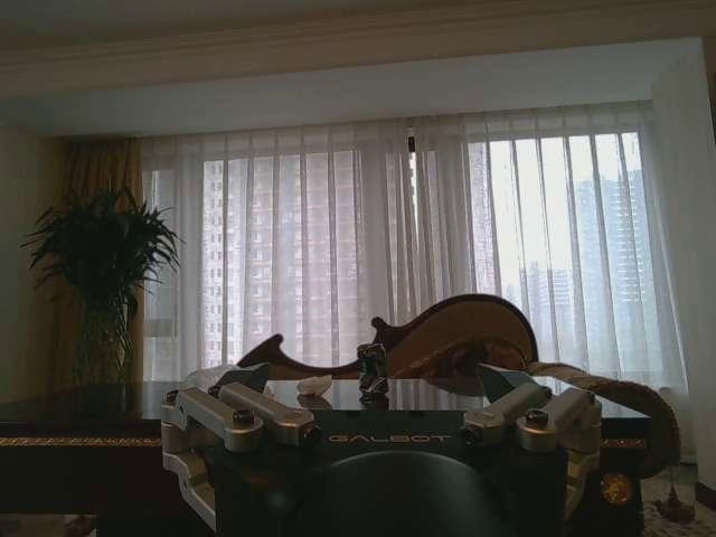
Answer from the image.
Compare the depth of the can at (371, 373) and the spot at pixel (243, 204). Which is farther?
The spot at pixel (243, 204)
Measure the paper wad at (314, 386) to the can at (371, 373), straight line.
0.12 m
Which is closer to the camera if you compare the spot at pixel (348, 132) and the paper wad at (314, 386)?
The paper wad at (314, 386)
Depth reading at the spot at pixel (439, 307)?
2.29 m
Range to the spot at pixel (309, 266)?
2.98 m
Which is the closer of the two, the spot at pixel (686, 495) or the spot at pixel (79, 180)?
The spot at pixel (686, 495)
How far from the camera would you say the spot at pixel (119, 129) is?
2.85 m
